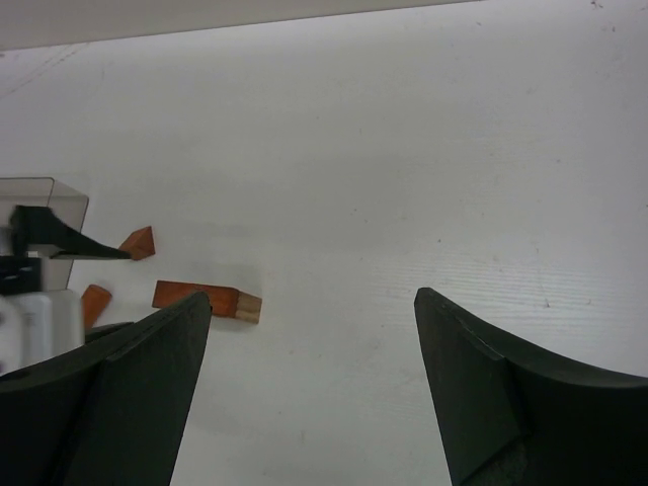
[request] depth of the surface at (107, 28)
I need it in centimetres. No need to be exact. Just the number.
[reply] 62
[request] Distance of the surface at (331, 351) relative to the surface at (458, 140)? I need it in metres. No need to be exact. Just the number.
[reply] 0.28
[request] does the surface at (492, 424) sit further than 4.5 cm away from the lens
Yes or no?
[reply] yes
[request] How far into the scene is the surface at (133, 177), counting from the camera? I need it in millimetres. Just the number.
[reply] 557
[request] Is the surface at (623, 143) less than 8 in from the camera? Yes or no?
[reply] no
